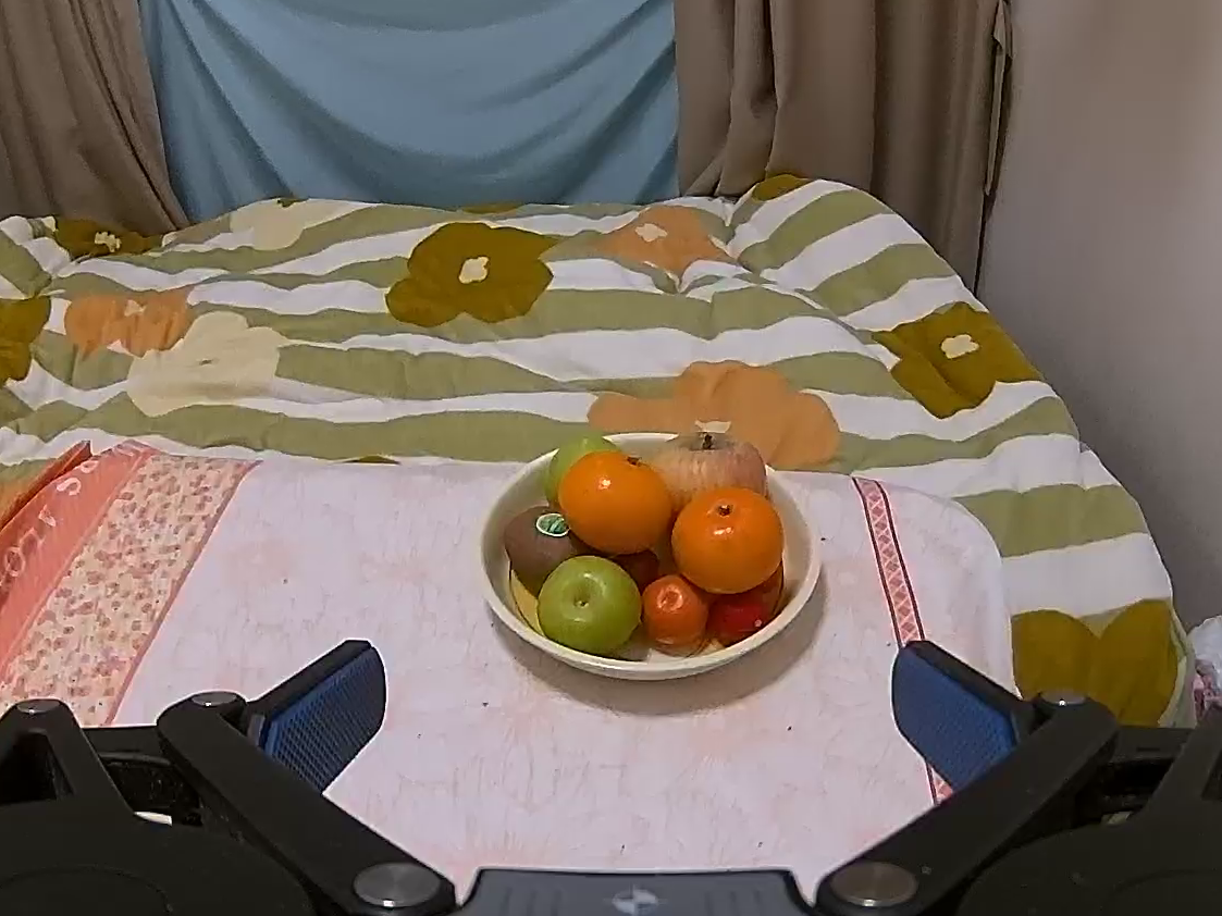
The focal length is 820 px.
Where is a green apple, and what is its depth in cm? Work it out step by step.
Location: (587, 605)
Opposite edges: (541, 590), (640, 618)
Span in the image = sqrt((640 - 541)**2 + (618 - 590)**2) = 103 px
Real span ~ 5.2 cm
Distance = focal length * real span / span in the image = 820 * 5.2 / 103 = 41.4 cm
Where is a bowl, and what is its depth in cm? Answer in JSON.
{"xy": [634, 664], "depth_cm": 39.1}
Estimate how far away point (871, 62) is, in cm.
128.1
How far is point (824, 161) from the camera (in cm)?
136.9
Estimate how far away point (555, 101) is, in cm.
155.7
